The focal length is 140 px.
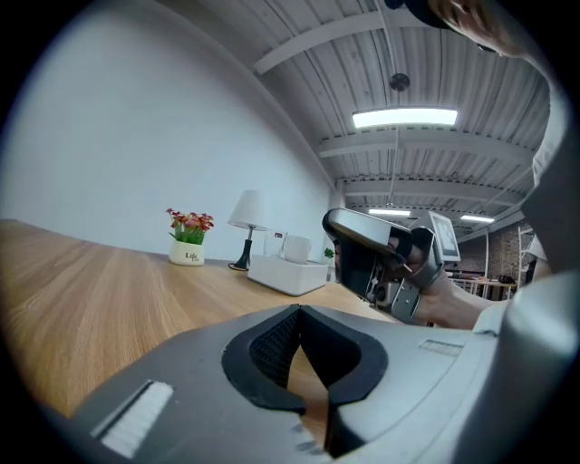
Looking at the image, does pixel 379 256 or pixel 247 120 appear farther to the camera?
pixel 247 120

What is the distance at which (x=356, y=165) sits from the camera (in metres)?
2.609

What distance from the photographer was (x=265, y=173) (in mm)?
1415

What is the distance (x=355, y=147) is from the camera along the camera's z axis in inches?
73.79

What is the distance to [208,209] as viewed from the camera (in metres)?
0.967

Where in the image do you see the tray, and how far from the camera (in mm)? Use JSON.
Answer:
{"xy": [285, 273], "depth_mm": 360}

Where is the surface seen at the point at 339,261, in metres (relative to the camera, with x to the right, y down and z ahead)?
(0.066, 0.040, 0.180)

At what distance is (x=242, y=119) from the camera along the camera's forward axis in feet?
3.485

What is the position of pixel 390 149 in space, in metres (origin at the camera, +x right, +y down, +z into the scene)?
(1.764, -1.479, 1.912)

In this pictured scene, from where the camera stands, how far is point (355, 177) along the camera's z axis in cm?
303.4

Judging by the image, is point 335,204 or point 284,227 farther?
point 335,204

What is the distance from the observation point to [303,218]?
2151mm

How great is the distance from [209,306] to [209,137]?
122.8 cm

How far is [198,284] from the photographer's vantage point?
0.276 meters

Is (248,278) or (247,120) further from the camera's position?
(247,120)

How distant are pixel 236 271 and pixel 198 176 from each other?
83.0cm

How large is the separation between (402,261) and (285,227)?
65.72 inches

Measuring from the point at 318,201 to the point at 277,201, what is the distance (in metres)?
1.179
